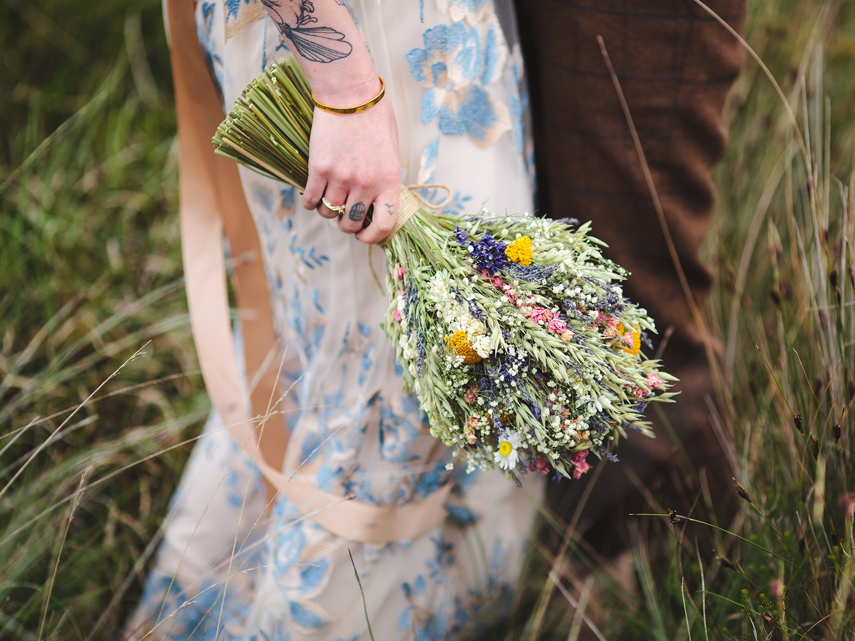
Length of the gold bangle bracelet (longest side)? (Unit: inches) Around 2.3 inches long.
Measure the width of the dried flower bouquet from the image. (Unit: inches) That'd be about 8.0 inches.
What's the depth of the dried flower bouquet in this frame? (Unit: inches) 23.7 inches.
